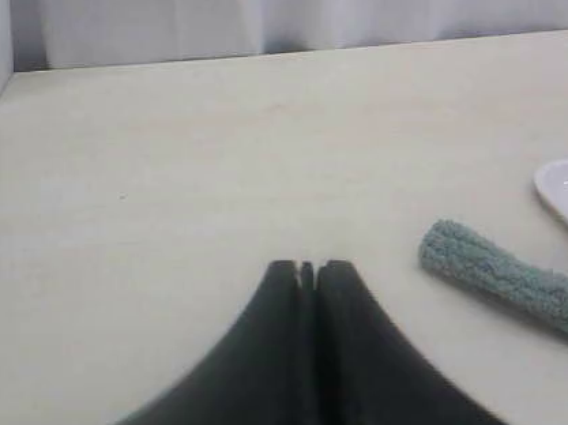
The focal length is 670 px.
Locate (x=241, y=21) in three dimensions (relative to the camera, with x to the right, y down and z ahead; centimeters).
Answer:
(-4.2, -19.1, 66.0)

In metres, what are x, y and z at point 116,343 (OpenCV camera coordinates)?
(-0.091, 0.071, 0.379)

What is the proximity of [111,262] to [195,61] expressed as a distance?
303 millimetres

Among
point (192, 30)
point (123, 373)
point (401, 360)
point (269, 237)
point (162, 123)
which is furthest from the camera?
point (192, 30)

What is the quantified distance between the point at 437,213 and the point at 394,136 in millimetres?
108

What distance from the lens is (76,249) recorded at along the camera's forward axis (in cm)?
45.0

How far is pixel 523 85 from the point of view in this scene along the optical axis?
58.8 cm

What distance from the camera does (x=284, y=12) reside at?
2.174ft

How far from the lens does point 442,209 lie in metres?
0.448

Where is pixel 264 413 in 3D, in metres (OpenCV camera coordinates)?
(-0.002, 0.020, 0.071)

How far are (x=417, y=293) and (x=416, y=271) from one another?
1.9 centimetres

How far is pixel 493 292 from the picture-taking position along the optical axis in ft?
1.184

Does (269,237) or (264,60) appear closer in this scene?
(269,237)

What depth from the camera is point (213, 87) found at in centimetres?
62.7

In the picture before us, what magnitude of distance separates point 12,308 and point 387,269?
0.727 ft

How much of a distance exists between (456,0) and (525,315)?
414 mm

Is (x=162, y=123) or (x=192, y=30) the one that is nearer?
(x=162, y=123)

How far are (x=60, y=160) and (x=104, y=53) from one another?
179mm

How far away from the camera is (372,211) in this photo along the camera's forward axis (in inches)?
17.79

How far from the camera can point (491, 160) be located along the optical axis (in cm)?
49.2

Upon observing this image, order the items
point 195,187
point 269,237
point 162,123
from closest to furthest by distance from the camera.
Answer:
point 269,237 < point 195,187 < point 162,123

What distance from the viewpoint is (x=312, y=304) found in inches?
4.13
